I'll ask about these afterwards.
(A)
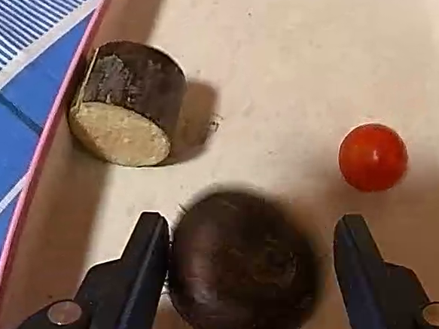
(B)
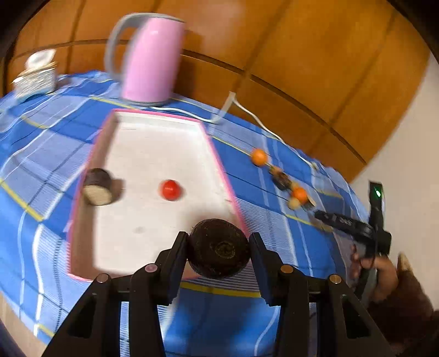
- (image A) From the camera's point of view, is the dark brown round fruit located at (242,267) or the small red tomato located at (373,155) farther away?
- The small red tomato
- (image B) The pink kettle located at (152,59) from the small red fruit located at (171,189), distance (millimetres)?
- Roughly 315 mm
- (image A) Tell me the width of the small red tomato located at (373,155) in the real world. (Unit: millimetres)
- Roughly 26 mm
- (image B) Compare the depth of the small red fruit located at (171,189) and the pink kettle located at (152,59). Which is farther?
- The pink kettle
